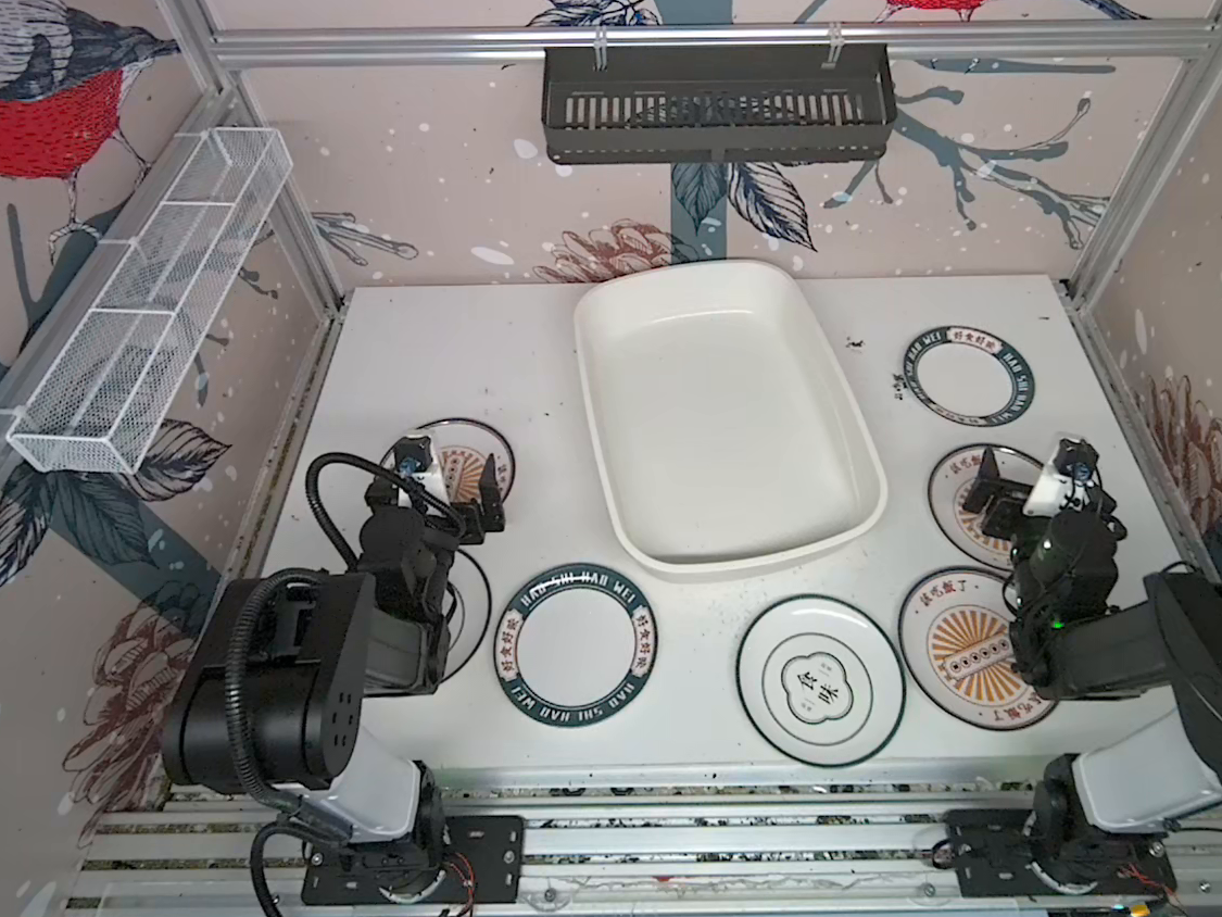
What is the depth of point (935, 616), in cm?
89.8
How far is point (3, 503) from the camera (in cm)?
68.4
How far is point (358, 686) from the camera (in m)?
0.509
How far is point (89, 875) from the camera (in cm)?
75.3
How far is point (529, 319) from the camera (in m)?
1.238
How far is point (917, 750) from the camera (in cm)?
82.1
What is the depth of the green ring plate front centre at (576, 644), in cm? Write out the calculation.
Edge pixels: (504, 683), (649, 606)
True span ~ 17.5 cm
Span in pixels = sqrt((649 - 504)**2 + (683 - 606)**2) = 164 px
Focal length ~ 790 px
Distance = focal length * true span / span in pixels = 790 * 17.5 / 164 = 84.3 cm
